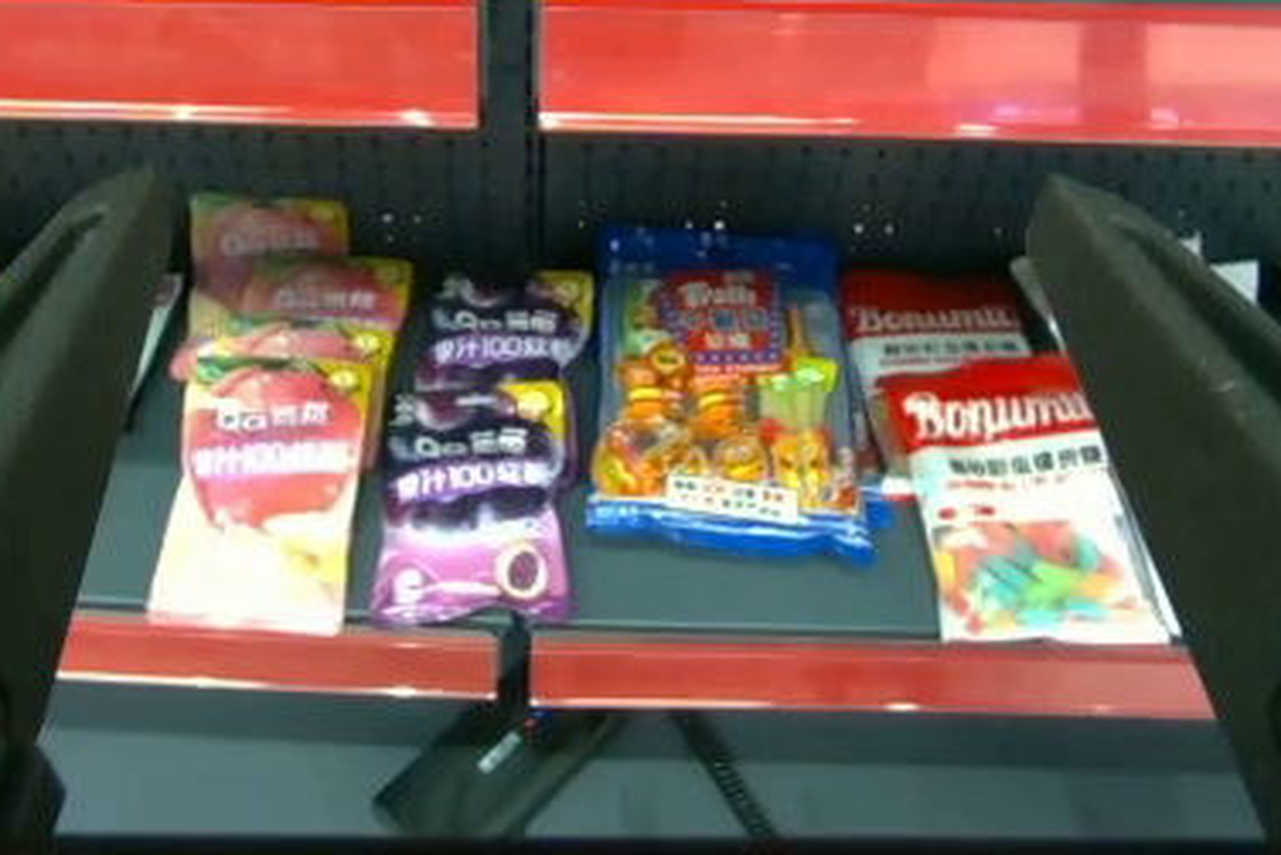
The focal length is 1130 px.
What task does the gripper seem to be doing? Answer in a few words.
Reaching for packaged sweets
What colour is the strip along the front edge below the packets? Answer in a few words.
Red
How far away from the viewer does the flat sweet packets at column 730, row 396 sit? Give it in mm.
672mm
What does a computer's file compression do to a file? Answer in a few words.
Makes it take less space
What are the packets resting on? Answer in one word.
Shelf
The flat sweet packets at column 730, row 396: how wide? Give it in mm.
149mm
